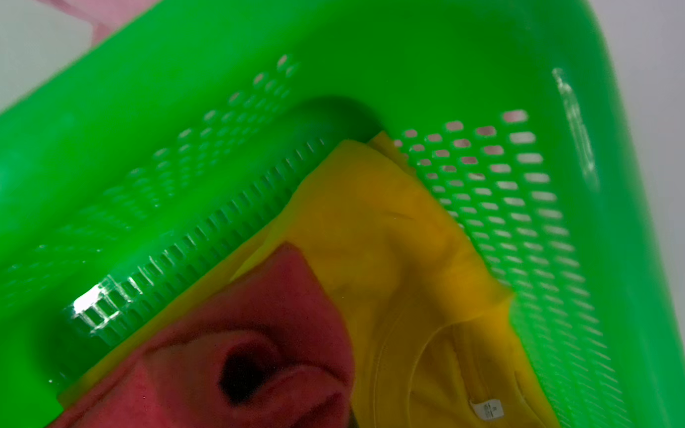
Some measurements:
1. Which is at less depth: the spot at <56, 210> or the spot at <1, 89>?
The spot at <56, 210>
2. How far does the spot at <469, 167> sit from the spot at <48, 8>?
About 6.8 inches
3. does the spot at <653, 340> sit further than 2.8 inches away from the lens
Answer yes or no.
Yes
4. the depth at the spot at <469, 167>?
About 5.2 inches
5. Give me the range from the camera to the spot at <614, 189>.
About 4.0 inches
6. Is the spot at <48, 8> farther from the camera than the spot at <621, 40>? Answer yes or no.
No
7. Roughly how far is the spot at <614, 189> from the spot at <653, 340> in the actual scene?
About 2.5 inches
